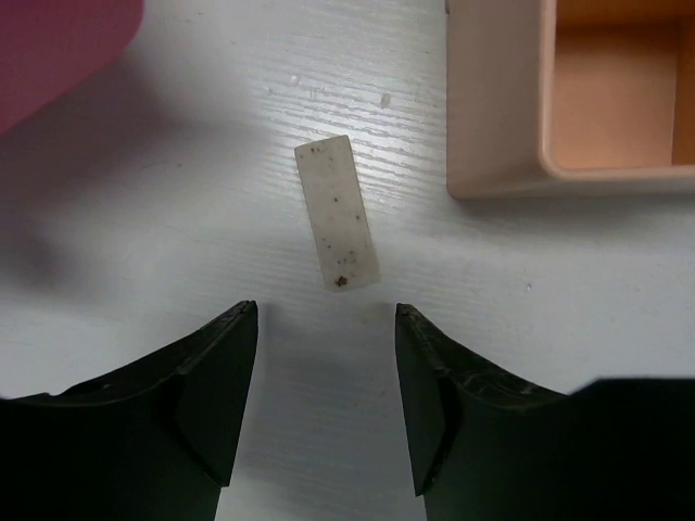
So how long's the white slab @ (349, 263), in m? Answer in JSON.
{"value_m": 0.054}

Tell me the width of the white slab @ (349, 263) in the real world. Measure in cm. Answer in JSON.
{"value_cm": 1.9}

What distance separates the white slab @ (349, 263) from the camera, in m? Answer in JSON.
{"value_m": 0.156}

